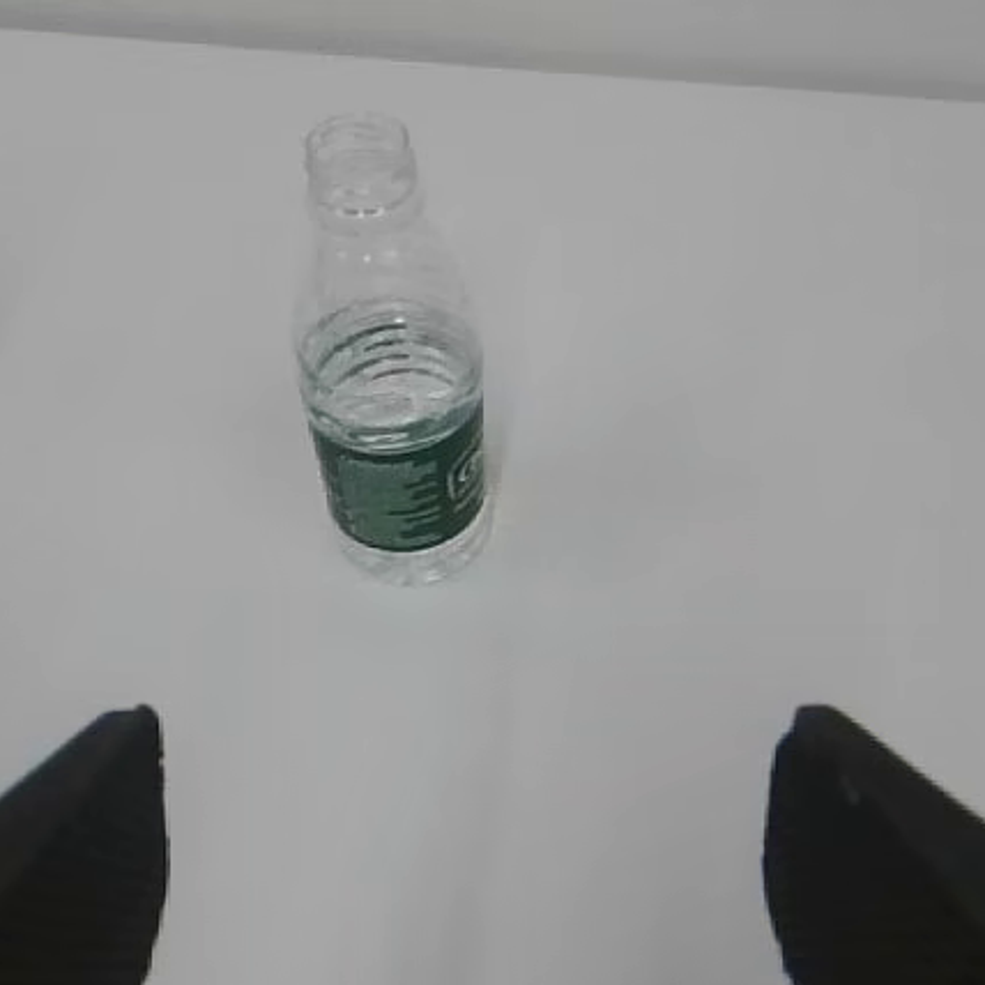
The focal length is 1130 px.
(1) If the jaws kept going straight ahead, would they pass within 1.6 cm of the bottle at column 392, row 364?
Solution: no
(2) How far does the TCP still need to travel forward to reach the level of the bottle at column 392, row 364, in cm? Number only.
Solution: 23.4
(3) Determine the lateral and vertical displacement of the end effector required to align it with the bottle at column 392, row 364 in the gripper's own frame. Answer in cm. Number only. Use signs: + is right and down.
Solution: -1.6, 2.9
